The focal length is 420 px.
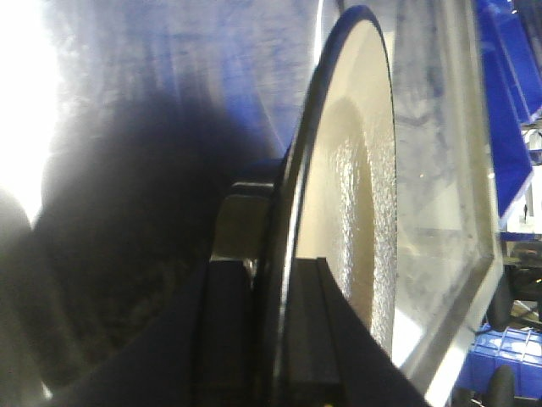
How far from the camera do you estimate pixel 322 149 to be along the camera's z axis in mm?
162

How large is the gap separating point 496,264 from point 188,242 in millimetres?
542

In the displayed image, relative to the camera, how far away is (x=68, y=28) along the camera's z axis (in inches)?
6.19

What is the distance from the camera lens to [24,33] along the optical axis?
0.143 m

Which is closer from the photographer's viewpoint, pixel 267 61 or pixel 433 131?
pixel 267 61

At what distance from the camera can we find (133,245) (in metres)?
0.173

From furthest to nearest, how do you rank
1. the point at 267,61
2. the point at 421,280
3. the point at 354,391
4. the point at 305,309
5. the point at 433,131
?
the point at 433,131 > the point at 421,280 > the point at 267,61 > the point at 305,309 > the point at 354,391

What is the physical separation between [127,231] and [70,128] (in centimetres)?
4.6

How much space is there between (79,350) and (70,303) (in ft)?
0.058

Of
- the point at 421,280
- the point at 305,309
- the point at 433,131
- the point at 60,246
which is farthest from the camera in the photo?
the point at 433,131

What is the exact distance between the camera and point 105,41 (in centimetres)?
17.1

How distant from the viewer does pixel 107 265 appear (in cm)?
16.5

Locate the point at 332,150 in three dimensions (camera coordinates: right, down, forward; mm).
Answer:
(31, -16, 185)

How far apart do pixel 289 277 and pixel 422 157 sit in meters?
0.408

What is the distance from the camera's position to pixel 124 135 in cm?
17.4

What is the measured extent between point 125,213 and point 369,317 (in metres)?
0.146

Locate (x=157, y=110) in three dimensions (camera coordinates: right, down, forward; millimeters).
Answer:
(-47, -34, 189)

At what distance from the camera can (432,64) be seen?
509mm

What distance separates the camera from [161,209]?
18.5 cm

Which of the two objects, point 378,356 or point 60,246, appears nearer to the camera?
point 378,356

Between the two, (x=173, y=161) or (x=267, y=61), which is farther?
(x=267, y=61)

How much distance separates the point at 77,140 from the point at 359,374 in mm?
132

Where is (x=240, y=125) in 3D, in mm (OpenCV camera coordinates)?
(-12, -34, 230)
